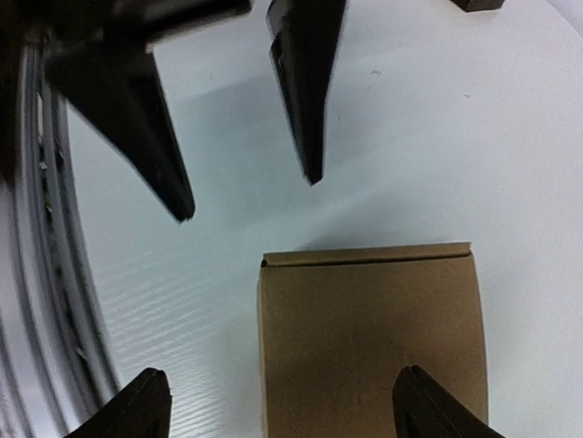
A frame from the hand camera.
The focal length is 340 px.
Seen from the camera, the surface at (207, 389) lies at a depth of 178 mm.
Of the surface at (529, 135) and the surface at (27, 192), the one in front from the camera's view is the surface at (27, 192).
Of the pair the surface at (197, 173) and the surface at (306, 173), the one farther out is the surface at (197, 173).
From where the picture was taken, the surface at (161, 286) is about 197 mm away.
